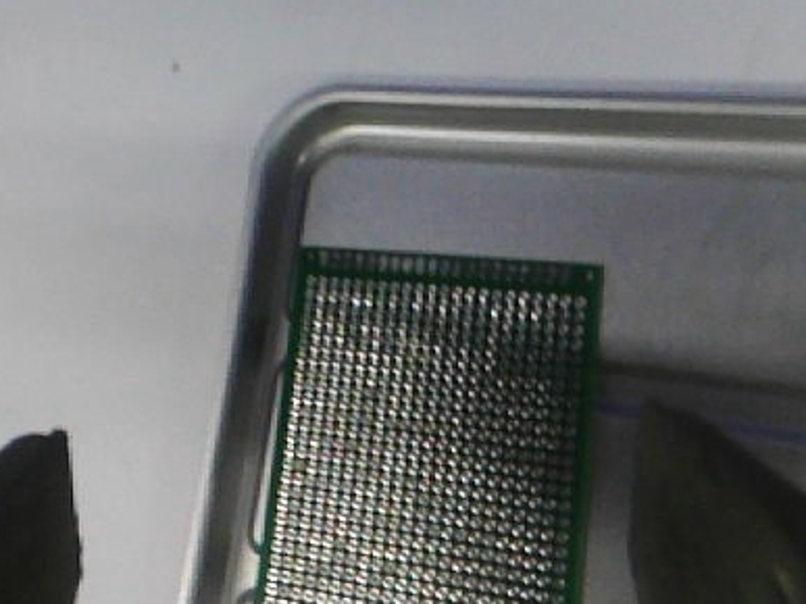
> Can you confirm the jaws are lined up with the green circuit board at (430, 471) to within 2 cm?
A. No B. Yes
A
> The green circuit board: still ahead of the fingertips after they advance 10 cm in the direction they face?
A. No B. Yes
A
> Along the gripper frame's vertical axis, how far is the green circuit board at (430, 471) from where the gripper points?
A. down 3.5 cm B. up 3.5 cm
A
